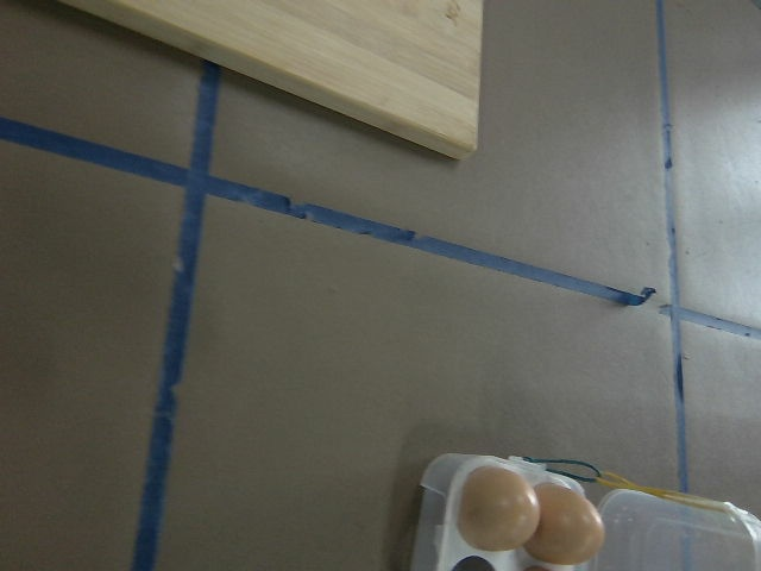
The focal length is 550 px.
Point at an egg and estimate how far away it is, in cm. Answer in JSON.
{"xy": [497, 518], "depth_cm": 28.4}
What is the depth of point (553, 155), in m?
0.429
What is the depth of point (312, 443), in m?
0.284
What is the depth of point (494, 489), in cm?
28.9
